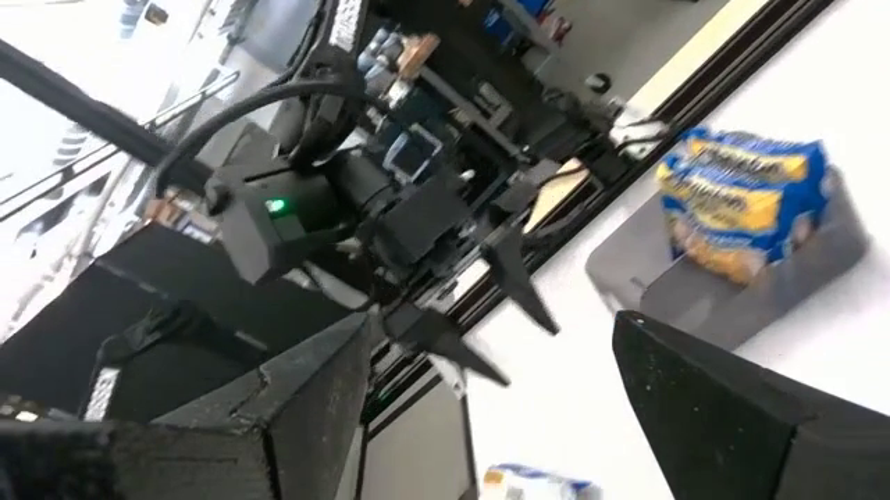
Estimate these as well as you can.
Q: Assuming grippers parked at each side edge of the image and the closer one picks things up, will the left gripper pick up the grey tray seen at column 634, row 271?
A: no
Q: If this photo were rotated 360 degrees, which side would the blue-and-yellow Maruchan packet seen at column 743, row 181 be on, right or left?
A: right
